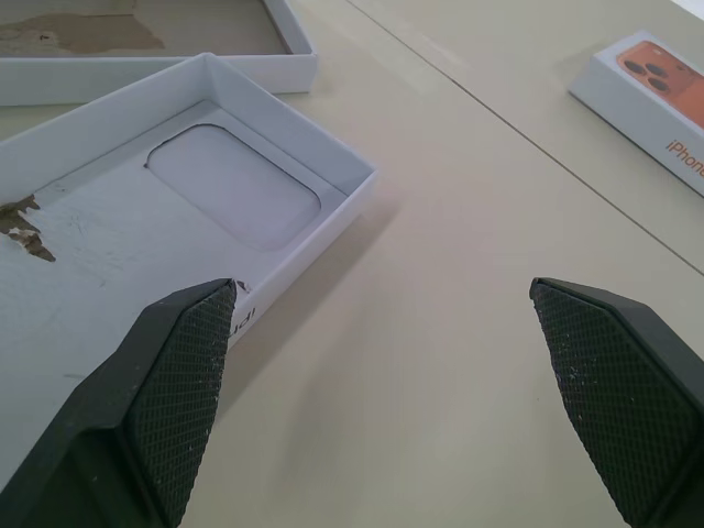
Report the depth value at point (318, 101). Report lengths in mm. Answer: Maybe 242 mm.
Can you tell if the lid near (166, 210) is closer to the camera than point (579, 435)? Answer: no
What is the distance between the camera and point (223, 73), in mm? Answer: 198 mm, roughly.
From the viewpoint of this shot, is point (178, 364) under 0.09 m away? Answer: yes
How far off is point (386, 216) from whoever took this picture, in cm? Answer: It's about 20.4 cm away.
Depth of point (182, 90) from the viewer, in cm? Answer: 19.4 cm or so.
